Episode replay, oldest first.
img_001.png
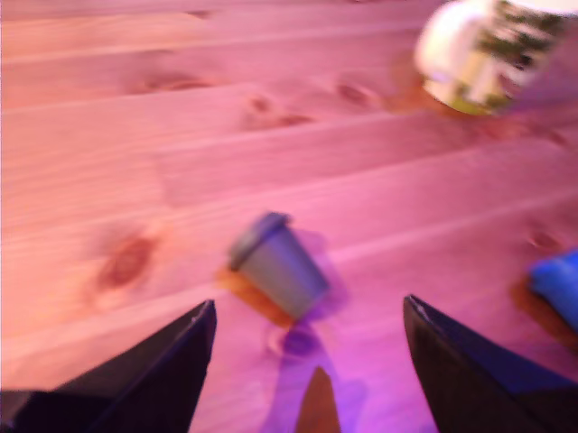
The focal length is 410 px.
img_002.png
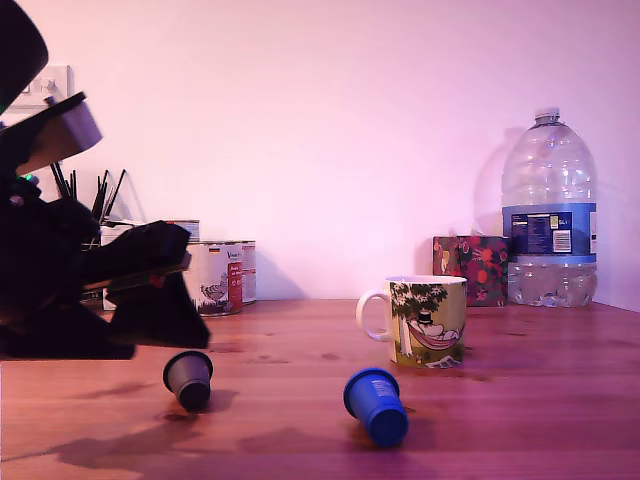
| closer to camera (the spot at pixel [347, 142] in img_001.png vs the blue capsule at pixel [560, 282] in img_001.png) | blue capsule at pixel [560, 282] in img_001.png |
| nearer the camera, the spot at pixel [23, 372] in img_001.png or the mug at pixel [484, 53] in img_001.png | spot at pixel [23, 372] in img_001.png |
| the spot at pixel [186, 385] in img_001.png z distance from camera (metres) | 0.103 |
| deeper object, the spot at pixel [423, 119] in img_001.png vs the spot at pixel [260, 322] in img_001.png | spot at pixel [423, 119] in img_001.png |
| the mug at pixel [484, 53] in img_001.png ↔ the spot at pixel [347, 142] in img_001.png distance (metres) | 0.102 |
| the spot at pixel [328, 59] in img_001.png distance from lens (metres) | 0.309 |
